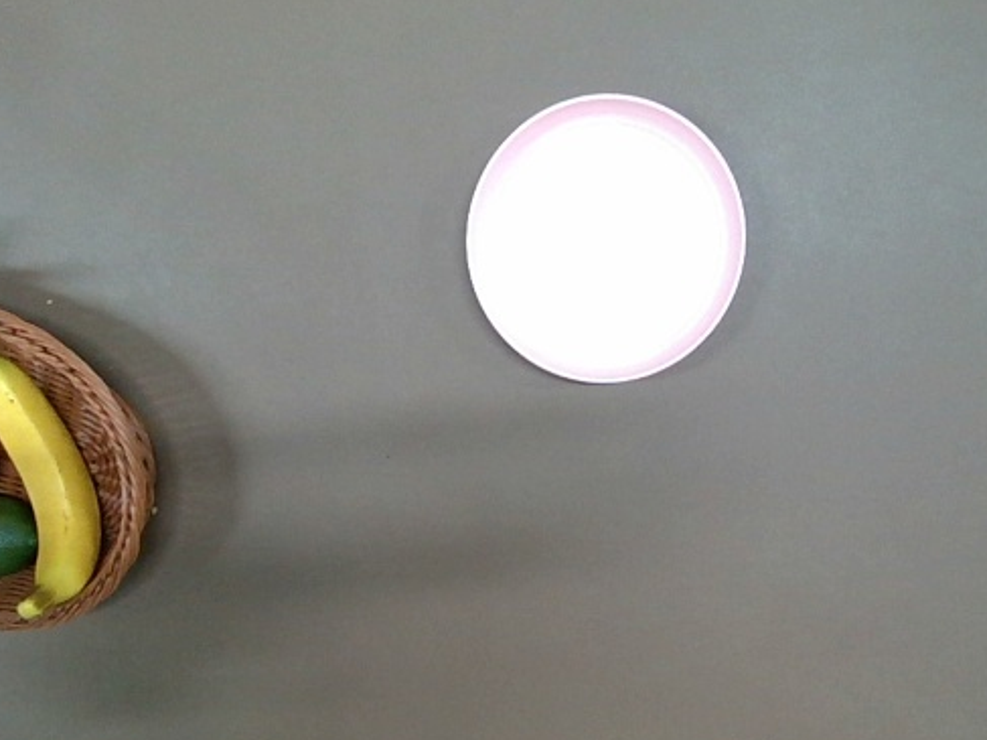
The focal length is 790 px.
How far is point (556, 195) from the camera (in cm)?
56.0
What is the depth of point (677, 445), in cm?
60.7
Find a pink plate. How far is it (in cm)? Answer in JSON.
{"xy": [606, 215], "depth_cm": 56.2}
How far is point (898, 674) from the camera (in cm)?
64.1
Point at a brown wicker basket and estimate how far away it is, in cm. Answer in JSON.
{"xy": [112, 438], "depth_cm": 55.9}
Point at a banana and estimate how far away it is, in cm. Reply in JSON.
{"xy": [39, 445], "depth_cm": 57.9}
